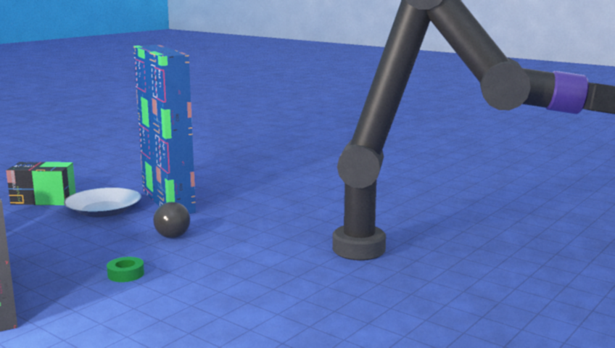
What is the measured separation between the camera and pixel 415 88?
2883 mm

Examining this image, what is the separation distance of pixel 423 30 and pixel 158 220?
567 mm

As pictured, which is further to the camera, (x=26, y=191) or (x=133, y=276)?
(x=26, y=191)

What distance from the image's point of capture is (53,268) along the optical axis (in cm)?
118.0

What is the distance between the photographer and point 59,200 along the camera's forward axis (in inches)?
58.46

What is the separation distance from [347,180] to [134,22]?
4.388 m

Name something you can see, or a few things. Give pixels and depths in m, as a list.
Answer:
- box [40, 183]: 1.475 m

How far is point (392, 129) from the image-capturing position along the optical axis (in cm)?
217.6

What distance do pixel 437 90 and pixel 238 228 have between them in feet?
5.528

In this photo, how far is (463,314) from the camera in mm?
1030

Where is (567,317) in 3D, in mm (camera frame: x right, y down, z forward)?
(371, 205, 1020)

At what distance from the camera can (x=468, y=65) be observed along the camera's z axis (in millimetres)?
1100

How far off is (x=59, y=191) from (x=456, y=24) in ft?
2.886

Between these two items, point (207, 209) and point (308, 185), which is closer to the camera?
point (207, 209)

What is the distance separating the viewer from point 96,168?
5.758ft

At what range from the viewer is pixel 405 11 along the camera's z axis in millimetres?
1106

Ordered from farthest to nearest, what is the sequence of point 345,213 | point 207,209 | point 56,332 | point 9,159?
point 9,159 > point 207,209 > point 345,213 > point 56,332

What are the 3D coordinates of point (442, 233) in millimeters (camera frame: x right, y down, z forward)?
(252, 111, 1340)
